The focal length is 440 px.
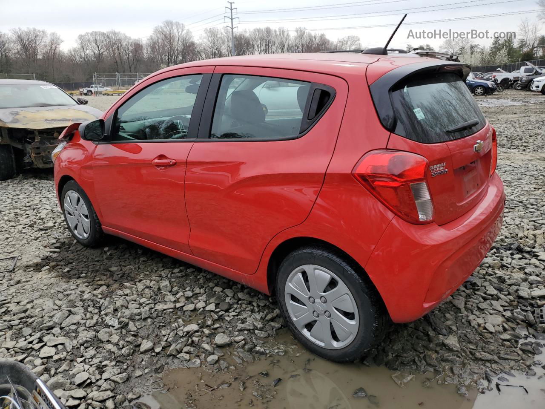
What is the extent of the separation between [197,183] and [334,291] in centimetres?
120

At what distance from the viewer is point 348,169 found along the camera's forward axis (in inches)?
89.9

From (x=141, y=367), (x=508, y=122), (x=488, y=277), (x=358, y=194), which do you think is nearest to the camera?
(x=358, y=194)

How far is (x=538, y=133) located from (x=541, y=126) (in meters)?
1.63

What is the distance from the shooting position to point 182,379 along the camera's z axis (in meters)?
2.60

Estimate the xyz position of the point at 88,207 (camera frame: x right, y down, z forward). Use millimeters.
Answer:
(-1769, 31, 4230)

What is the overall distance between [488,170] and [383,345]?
1.35 m

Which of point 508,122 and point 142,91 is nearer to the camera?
point 142,91

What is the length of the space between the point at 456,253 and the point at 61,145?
13.3 ft

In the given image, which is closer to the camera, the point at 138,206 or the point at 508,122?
the point at 138,206

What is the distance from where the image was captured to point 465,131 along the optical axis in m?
2.57

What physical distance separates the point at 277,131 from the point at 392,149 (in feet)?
2.44

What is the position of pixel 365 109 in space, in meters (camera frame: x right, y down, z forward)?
(0.49, -0.50, 2.32)

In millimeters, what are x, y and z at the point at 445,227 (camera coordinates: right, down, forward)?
(909, 122, 2314)

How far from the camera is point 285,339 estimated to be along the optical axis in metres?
2.94

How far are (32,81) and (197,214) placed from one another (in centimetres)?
800

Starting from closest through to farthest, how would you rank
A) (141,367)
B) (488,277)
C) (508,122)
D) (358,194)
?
(358,194) → (141,367) → (488,277) → (508,122)

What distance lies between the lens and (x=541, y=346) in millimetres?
2758

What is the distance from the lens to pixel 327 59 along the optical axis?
2.74 meters

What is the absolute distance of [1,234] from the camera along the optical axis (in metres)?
5.17

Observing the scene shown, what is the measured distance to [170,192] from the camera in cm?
326

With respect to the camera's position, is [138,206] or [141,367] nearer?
[141,367]

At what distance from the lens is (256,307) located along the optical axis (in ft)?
10.9
